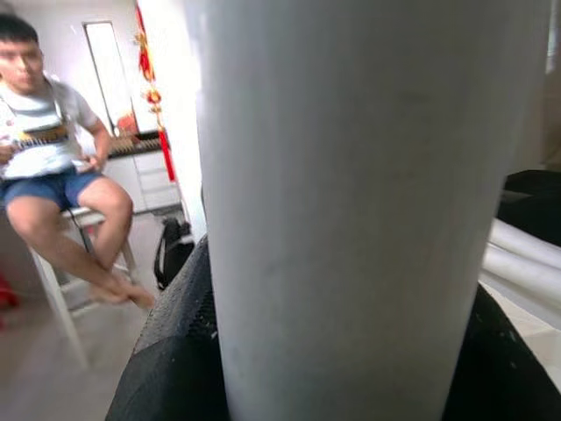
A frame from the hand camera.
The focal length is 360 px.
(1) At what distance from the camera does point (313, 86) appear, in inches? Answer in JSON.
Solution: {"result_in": 1.8}
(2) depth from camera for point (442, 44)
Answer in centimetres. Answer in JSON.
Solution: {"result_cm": 4.3}
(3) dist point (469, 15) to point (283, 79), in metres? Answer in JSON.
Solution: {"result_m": 0.023}
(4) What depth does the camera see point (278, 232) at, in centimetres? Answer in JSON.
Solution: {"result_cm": 5.3}
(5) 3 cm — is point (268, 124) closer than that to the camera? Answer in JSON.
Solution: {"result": false}
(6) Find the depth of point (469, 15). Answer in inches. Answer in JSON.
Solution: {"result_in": 1.7}
